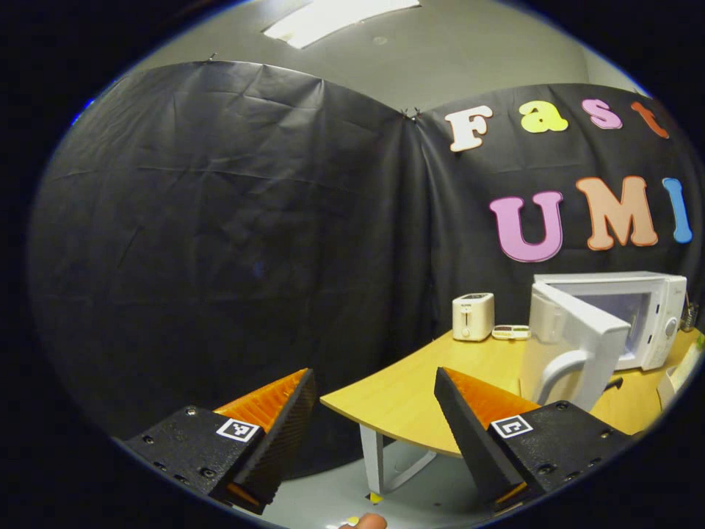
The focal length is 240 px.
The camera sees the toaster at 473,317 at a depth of 27.3 in.
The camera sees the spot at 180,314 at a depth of 17.6 in.
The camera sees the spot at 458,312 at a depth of 28.9 in.
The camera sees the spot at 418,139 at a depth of 44.4 in.
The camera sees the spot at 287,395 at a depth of 4.1 in.
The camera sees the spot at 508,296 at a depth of 31.0 in.
